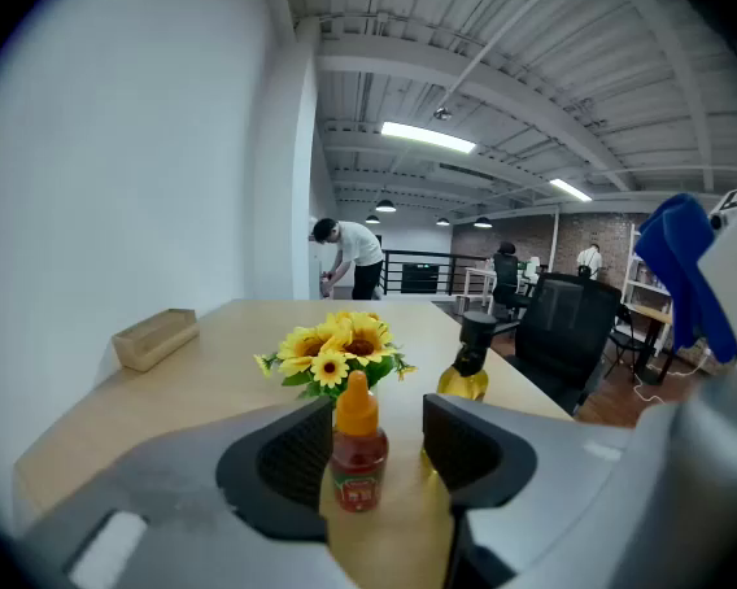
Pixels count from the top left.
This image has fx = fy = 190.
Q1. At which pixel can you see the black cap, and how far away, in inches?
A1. (478,330), 6.4 inches

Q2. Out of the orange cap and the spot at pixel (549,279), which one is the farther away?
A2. The spot at pixel (549,279).

